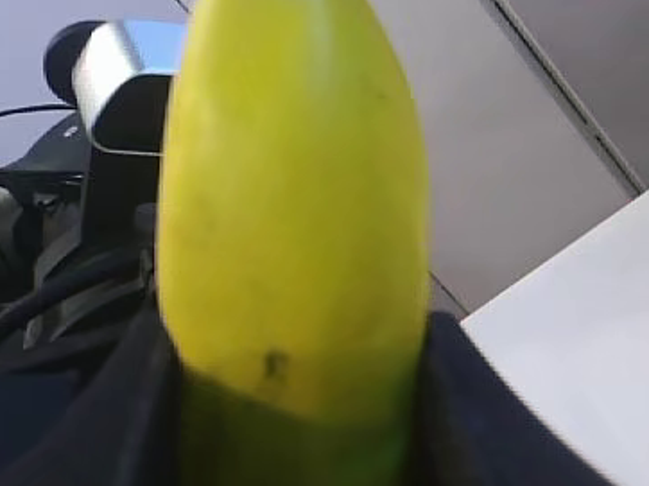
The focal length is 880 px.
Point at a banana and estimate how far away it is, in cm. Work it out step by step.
Position in the image: (293, 167)
Edges: (158, 259), (425, 259)
Span in the image = 425 - 158 = 267 px
True span ≈ 2.9 cm
Depth = focal length · true span / span in the image = 880 · 2.9 / 267 = 9.6 cm
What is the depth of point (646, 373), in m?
0.646
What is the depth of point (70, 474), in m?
0.078
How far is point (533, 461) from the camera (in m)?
0.080
